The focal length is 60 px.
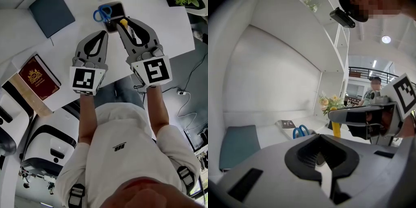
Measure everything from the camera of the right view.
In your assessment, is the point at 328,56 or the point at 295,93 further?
the point at 295,93

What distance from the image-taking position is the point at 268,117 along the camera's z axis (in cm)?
32.7

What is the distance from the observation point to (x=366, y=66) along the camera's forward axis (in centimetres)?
287.6

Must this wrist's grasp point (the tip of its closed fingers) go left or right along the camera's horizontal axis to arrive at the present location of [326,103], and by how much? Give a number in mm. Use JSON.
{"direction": "right", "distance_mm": 68}

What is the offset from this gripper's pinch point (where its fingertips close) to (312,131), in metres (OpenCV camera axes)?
(-0.022, 0.058, 0.132)

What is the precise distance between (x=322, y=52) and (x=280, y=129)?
0.527 meters

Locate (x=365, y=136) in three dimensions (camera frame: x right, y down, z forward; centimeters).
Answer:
(11.9, 7.4, 9.9)

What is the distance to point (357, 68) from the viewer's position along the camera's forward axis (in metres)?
3.229

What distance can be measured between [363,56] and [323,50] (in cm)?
541.7

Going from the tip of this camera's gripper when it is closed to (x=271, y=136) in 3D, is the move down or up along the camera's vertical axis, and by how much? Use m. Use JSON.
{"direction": "down", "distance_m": 0.102}

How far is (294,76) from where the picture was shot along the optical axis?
0.417 meters

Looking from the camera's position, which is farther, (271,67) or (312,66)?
(312,66)

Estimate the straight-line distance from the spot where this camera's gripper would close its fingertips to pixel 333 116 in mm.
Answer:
38

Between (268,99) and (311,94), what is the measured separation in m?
0.389

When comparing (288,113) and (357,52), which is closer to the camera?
(288,113)

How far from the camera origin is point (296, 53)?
0.361 m

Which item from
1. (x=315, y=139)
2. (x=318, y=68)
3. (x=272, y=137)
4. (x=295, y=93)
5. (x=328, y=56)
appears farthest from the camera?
(x=318, y=68)

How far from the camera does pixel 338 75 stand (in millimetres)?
520

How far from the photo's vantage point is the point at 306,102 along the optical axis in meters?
0.585

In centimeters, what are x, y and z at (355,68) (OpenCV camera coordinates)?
(294.0, -254.3, 327.2)

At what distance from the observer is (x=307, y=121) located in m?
0.499

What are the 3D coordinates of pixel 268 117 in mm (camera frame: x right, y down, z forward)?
(-260, 83, 330)

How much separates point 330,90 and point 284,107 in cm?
43.1

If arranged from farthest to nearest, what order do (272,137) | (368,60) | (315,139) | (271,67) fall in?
(368,60), (271,67), (272,137), (315,139)

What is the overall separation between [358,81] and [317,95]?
3995mm

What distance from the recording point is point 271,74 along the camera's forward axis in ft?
0.981

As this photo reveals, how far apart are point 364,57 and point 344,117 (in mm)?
5695
